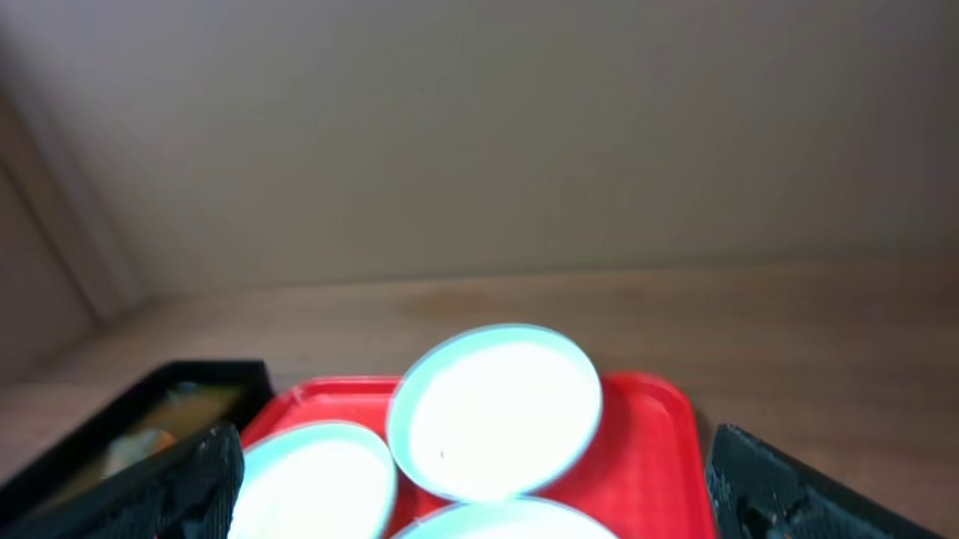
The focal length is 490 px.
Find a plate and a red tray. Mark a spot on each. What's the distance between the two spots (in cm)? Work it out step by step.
Plate: pixel (498, 399), depth ≈ 44.7 cm
Red tray: pixel (634, 484), depth ≈ 34.2 cm
Difference across the image ≈ 9.7 cm
Depth difference = 44.7 - 34.2 = 10.5 cm
Total distance = √(difference across the image² + depth difference²) = √(9.7² + 10.5²) = 14.3 cm
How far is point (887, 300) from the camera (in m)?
0.459
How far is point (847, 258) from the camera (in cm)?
53.5
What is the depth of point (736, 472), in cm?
8.5
